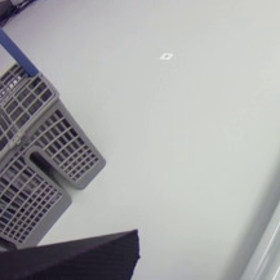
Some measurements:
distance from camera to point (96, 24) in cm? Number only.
61.5
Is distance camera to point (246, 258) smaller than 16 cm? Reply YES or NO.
NO.
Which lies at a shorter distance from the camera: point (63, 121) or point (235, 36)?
point (63, 121)
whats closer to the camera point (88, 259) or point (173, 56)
point (88, 259)
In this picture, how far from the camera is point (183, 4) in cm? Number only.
53.9
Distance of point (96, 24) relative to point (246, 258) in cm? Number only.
56.0
